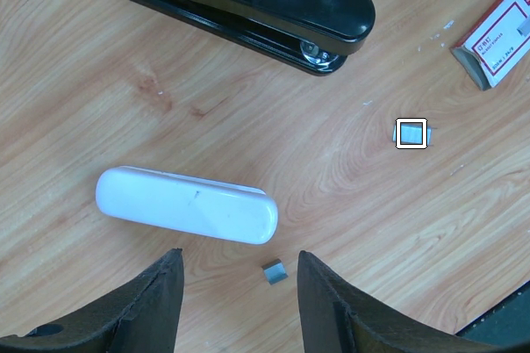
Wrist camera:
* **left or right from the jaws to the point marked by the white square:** right
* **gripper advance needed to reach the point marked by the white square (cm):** 13.5
